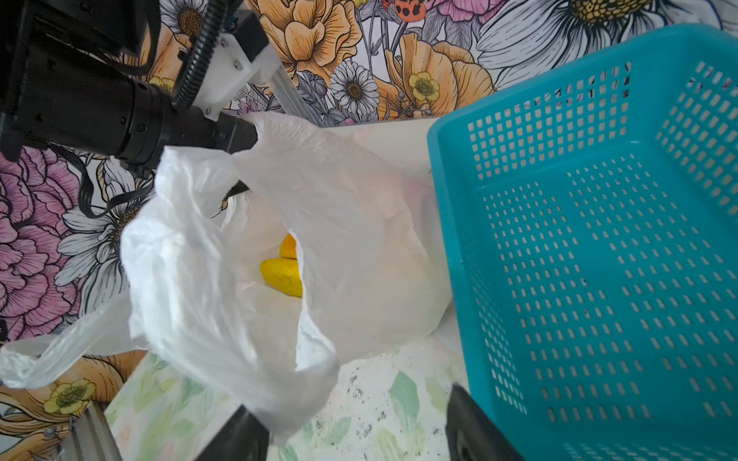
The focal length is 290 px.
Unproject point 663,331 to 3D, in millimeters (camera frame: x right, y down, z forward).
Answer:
(245, 79, 250)

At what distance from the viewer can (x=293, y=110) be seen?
2.484ft

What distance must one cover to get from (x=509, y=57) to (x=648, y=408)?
1.456 feet

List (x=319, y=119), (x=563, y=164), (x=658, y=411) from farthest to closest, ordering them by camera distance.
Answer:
(x=319, y=119)
(x=563, y=164)
(x=658, y=411)

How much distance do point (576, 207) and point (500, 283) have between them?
0.124m

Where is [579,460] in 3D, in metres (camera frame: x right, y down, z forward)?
(0.128, 0.131, 0.177)

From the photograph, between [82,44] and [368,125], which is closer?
[82,44]

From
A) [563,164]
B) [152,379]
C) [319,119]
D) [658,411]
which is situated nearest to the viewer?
[658,411]

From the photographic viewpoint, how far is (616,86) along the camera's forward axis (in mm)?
331

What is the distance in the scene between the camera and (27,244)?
424mm

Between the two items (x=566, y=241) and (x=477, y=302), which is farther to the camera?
(x=566, y=241)

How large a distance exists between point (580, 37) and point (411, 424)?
1.635 ft

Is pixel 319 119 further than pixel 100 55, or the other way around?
pixel 319 119

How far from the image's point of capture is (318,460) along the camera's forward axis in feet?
0.982

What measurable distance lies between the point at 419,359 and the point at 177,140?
30.0 cm

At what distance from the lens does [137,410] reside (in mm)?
449

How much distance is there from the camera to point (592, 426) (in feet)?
0.763

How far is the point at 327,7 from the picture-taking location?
1.764 feet

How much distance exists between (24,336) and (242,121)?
21.35 inches

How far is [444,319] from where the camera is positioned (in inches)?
13.08

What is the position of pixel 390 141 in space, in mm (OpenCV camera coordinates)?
(40, -164, 583)

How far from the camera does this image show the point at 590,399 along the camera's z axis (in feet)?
0.796

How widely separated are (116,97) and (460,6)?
1.491 ft
